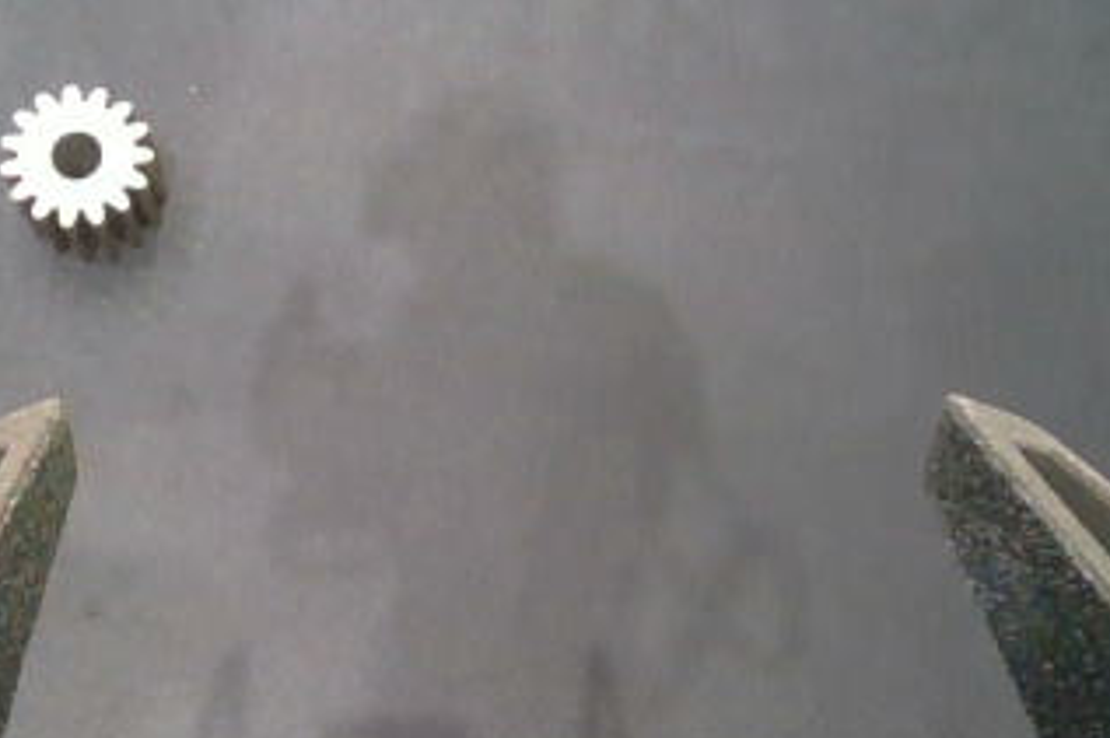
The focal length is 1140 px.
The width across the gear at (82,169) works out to 42mm.
